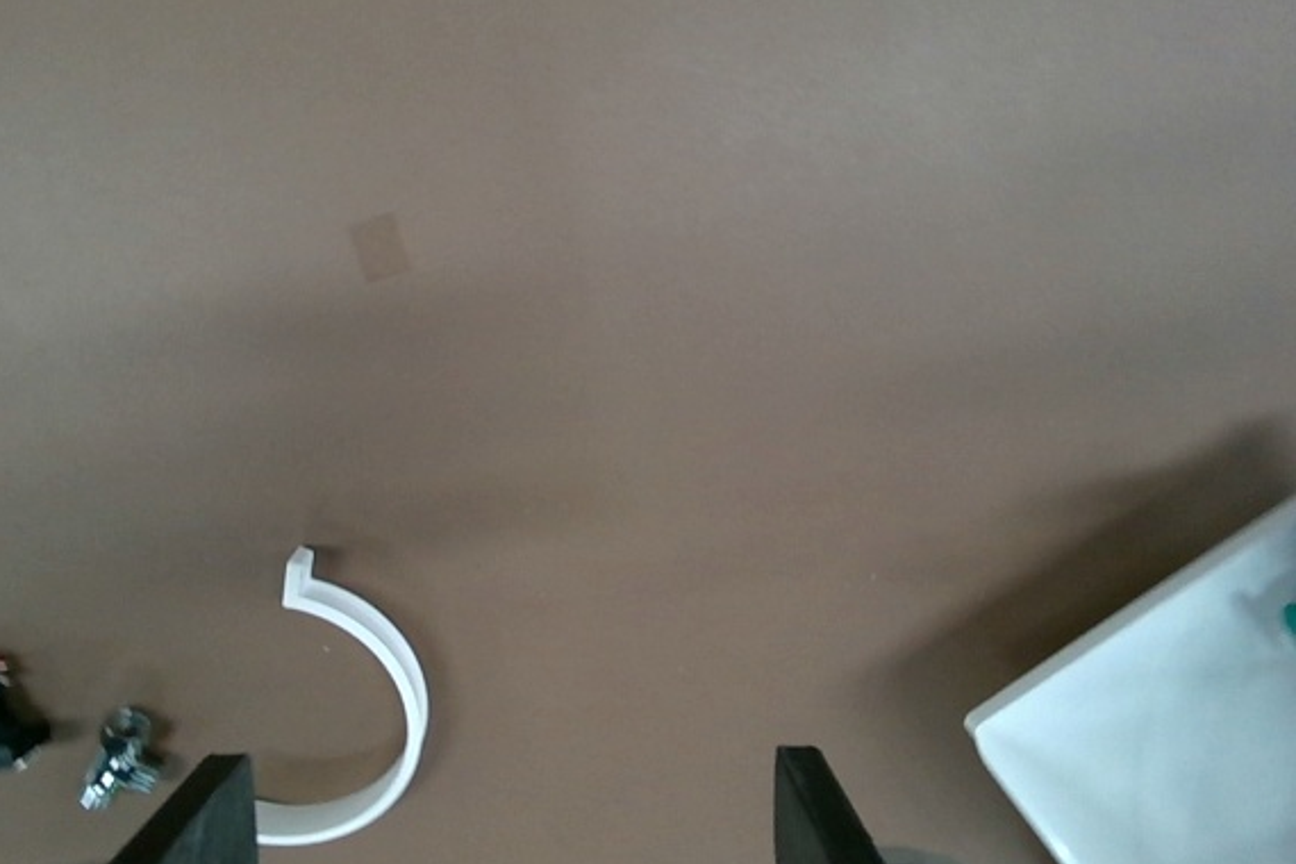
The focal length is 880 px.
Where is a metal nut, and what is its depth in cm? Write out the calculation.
Pixel: (119, 758)
Opposite edges: (99, 754), (157, 774)
Apparent size = √((157 − 99)² + (774 − 754)²) = 61 px
Physical size ≈ 3.3 cm
Depth = focal length × physical size ÷ apparent size = 880 × 3.3 ÷ 61 = 47.6 cm
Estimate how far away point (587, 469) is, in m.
0.465
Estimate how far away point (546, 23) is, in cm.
40.7
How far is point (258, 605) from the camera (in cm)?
48.5
